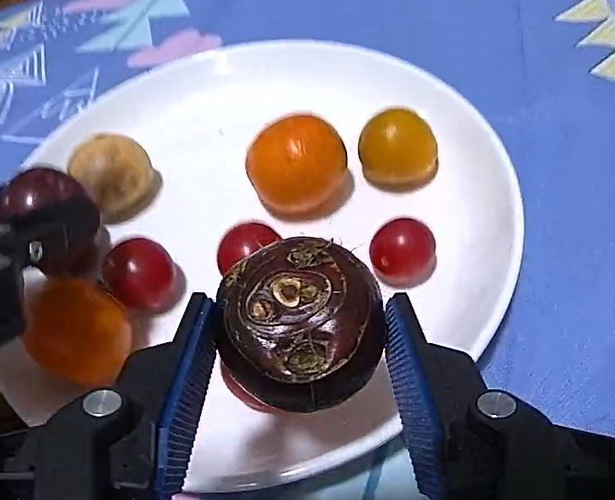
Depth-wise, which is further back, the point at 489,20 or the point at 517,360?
point at 489,20
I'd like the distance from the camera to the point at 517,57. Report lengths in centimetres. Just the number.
31.5
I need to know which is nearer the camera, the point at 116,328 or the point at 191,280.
point at 116,328
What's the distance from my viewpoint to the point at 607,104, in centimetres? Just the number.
27.5
